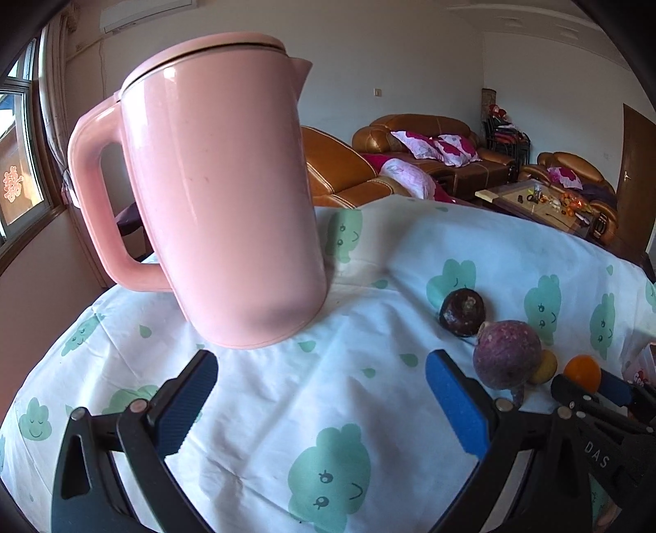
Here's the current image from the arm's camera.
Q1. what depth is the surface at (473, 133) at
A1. 265.2 centimeters

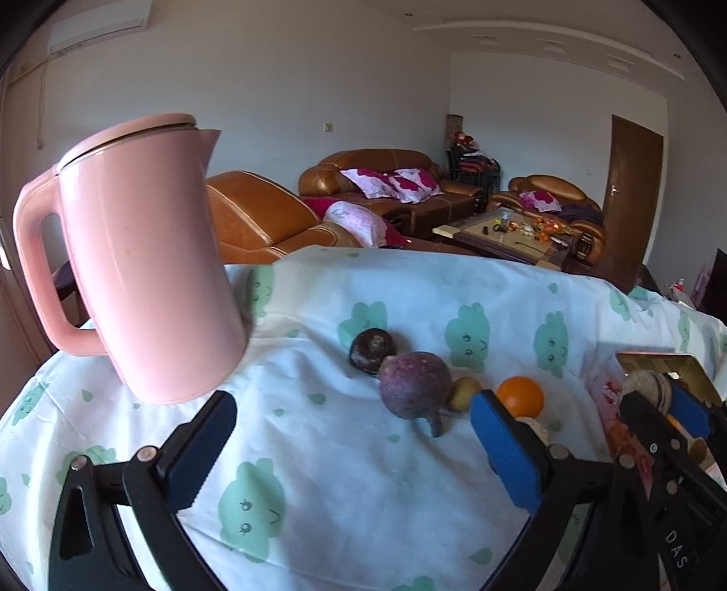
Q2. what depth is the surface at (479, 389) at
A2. 18.9 centimeters

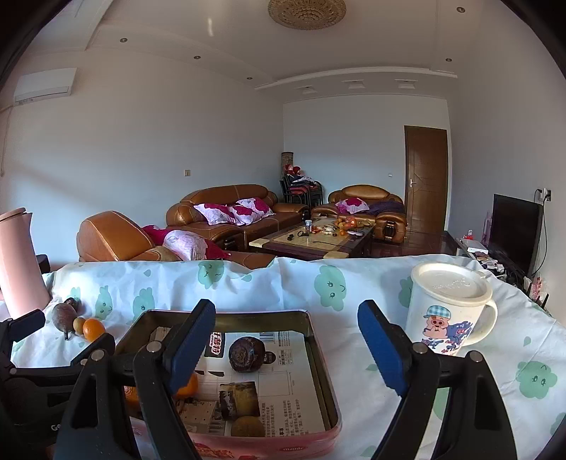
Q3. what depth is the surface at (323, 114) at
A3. 400.2 centimeters

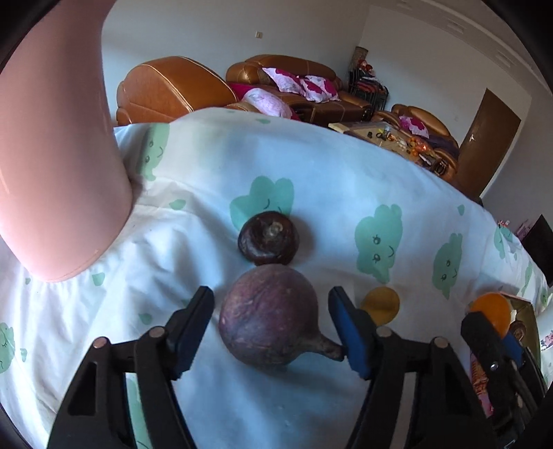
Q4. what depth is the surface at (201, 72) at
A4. 73.7 centimeters

